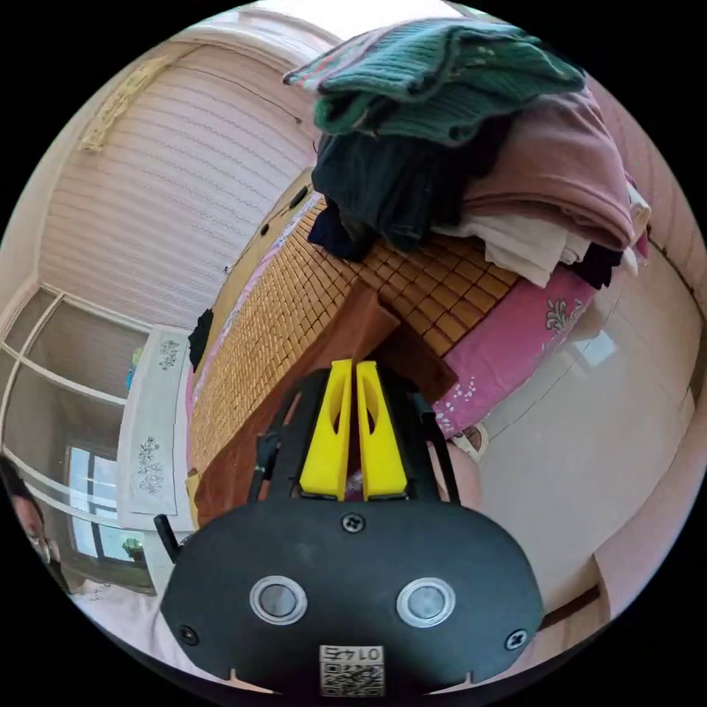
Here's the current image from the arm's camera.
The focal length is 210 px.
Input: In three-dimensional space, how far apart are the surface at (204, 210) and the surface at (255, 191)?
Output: 0.48 meters
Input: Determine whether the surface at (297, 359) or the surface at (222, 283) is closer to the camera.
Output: the surface at (297, 359)
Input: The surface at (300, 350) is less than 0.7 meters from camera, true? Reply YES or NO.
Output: YES
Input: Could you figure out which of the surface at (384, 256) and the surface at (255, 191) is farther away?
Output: the surface at (255, 191)
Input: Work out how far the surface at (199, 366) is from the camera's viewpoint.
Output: 1.42 meters
